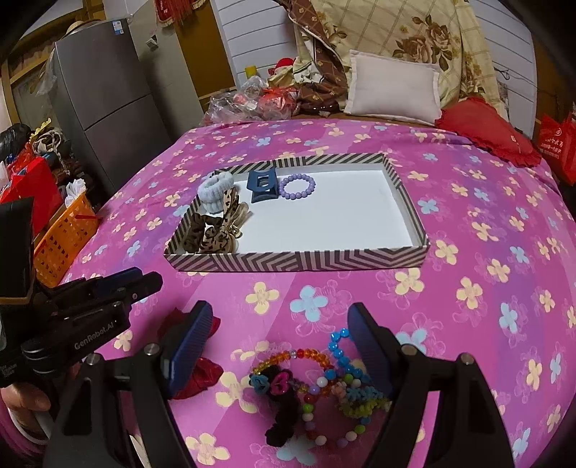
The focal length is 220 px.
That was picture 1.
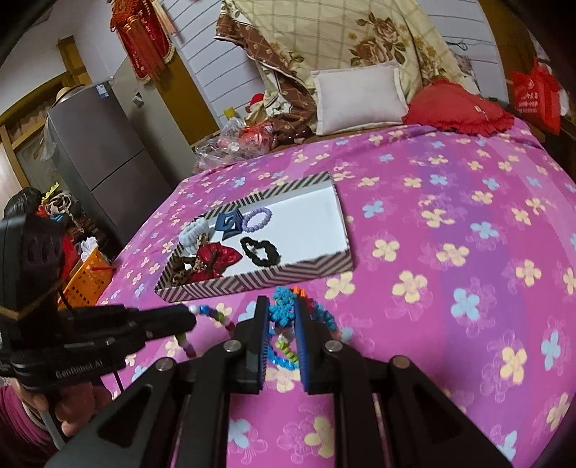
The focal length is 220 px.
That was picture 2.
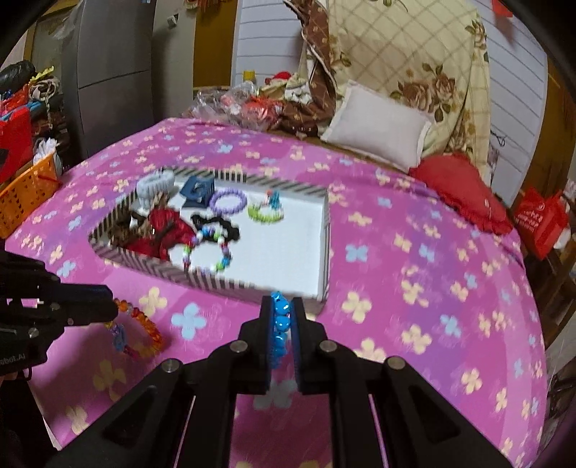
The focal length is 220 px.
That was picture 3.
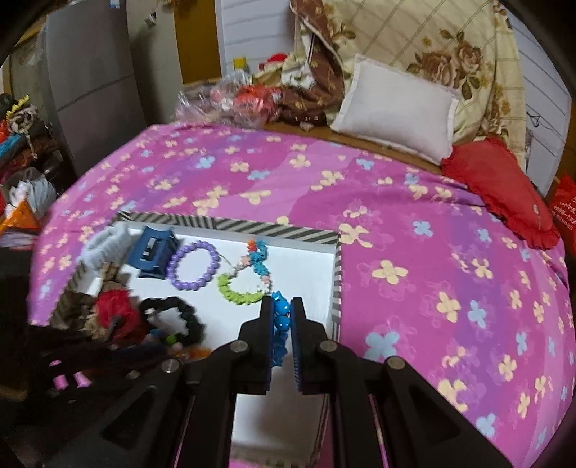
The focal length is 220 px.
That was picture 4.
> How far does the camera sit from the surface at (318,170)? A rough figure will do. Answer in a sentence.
In camera coordinates, the surface at (318,170) has a depth of 383 millimetres.
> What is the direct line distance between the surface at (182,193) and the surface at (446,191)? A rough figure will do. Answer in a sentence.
The distance separating the surface at (182,193) and the surface at (446,191) is roughly 484 millimetres.
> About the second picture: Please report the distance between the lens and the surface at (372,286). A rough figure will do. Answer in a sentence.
From where the picture was taken, the surface at (372,286) is about 230 millimetres away.
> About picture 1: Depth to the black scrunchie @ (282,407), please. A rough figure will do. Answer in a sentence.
Measured from the camera, the black scrunchie @ (282,407) is 144 millimetres away.
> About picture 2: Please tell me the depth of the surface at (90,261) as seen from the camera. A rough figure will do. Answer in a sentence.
The surface at (90,261) appears at a camera distance of 519 millimetres.
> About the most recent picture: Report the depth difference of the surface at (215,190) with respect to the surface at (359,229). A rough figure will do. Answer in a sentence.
Relative to the surface at (359,229), the surface at (215,190) is further back by 80 millimetres.
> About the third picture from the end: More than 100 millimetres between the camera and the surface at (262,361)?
Nope
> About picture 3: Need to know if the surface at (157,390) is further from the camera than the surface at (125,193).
Nope
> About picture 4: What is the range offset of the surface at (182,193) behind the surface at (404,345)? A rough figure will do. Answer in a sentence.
The depth gap between the surface at (404,345) and the farther surface at (182,193) is 192 millimetres.
